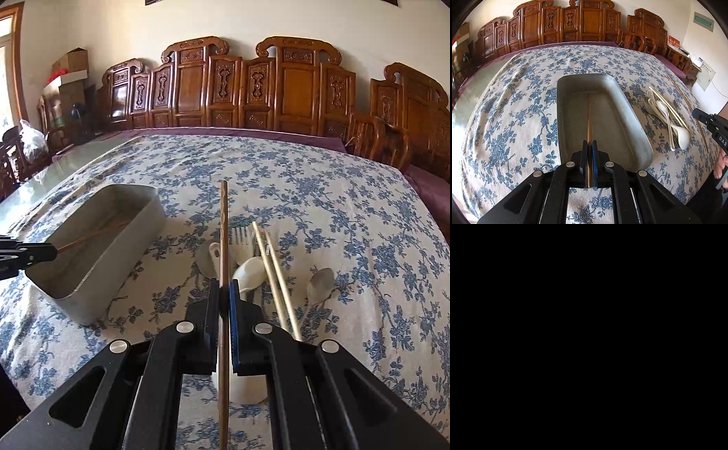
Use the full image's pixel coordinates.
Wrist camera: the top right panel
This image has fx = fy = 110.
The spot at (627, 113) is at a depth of 18.3 centimeters.
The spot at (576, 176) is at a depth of 7.0 centimeters.
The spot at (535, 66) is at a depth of 34.6 centimeters.
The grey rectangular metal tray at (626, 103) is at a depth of 17.9 centimeters.
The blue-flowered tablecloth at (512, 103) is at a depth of 22.6 centimeters.
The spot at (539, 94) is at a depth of 24.8 centimeters.
